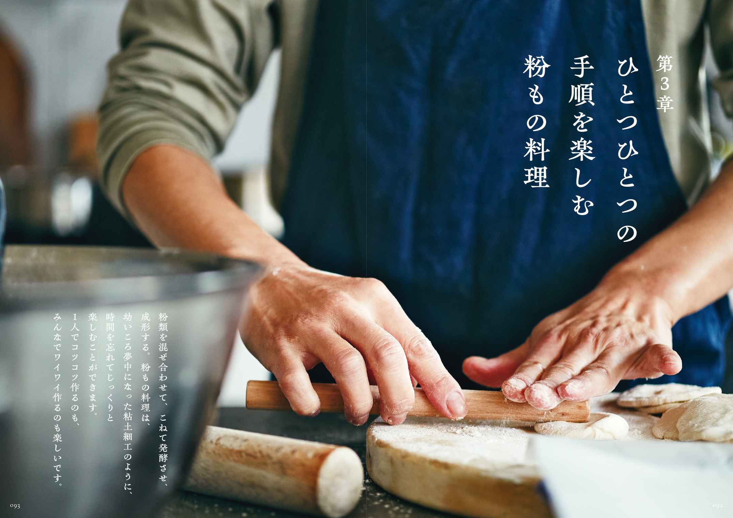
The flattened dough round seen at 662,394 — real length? Roughly 8.2 centimetres
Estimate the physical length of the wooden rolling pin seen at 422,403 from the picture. Roughly 25.0 centimetres
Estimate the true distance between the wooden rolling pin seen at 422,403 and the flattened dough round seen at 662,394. Roughly 19.8 centimetres
